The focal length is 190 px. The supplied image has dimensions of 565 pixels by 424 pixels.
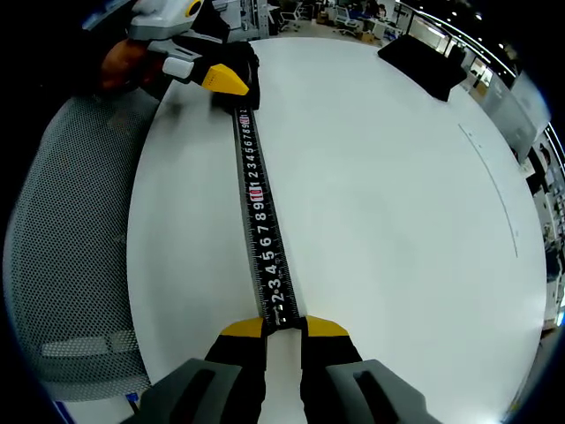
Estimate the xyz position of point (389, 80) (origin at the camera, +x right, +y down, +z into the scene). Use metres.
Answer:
(0.198, -0.268, 0.230)

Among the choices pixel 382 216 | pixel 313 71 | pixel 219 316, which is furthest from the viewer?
pixel 313 71

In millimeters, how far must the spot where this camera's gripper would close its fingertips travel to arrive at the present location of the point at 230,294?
45

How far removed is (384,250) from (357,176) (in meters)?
0.072

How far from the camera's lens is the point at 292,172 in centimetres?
16.2

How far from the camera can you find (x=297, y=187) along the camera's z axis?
0.515 ft

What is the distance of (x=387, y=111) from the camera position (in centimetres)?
19.6

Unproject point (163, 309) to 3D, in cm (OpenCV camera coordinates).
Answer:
(-10.3, 7.3, 12.4)

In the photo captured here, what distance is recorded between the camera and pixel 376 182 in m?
0.160

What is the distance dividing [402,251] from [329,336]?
0.349ft

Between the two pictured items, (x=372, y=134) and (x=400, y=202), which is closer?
(x=400, y=202)

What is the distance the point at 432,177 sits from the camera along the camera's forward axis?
16.5cm

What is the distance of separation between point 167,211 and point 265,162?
4.08 inches

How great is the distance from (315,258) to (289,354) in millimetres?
78

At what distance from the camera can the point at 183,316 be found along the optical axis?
4.86 inches

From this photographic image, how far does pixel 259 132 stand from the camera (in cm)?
17.7

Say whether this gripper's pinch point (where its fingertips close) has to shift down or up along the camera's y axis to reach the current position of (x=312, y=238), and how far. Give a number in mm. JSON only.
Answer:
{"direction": "up", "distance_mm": 51}

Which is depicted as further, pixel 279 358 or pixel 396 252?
pixel 396 252

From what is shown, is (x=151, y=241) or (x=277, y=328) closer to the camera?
(x=277, y=328)

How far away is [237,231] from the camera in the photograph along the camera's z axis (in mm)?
145

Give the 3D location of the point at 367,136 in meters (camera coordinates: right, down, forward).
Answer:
(0.093, -0.098, 0.178)

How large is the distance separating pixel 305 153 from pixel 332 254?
97 millimetres

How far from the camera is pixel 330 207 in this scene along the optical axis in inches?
5.98

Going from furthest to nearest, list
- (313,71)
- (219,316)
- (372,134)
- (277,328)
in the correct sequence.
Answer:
(313,71) > (372,134) > (219,316) > (277,328)

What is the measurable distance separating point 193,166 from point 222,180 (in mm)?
40

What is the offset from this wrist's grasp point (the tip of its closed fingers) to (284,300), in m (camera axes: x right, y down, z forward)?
(-0.004, -0.014, -0.017)

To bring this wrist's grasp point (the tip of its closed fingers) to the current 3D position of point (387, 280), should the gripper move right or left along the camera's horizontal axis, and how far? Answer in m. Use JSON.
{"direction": "right", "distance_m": 0.082}
